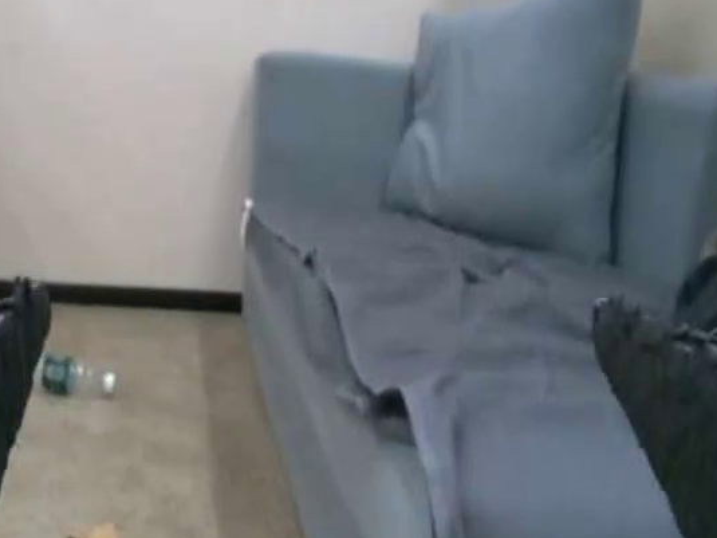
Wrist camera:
Tell me the distance between the surface at column 468, row 420 and the bottle near column 77, row 376. Report lengths in meters. Round it. Answer: Approximately 1.0 m.
the surface at column 288, row 63 or the bottle near column 77, row 376 nearer to camera Answer: The bottle near column 77, row 376, I think.
The surface at column 212, row 196 — depth, in meters? Round it. Answer: Depth: 1.9 m.
Depth estimate for the surface at column 535, row 535, please. Report lengths in meters. Round it. Answer: The depth is 0.5 m.
Need to know the nearer one: the surface at column 468, row 420 or the surface at column 201, row 157. Answer: The surface at column 468, row 420 is nearer the lens.
